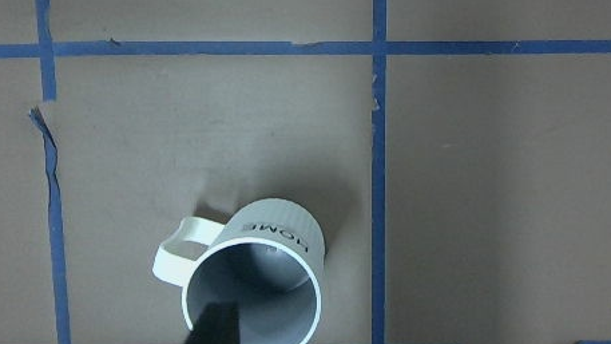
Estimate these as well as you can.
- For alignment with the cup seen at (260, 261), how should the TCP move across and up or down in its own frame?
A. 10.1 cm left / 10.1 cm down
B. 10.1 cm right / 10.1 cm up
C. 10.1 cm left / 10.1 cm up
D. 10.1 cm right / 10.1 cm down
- A
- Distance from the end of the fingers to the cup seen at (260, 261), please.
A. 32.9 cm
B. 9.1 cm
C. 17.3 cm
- A
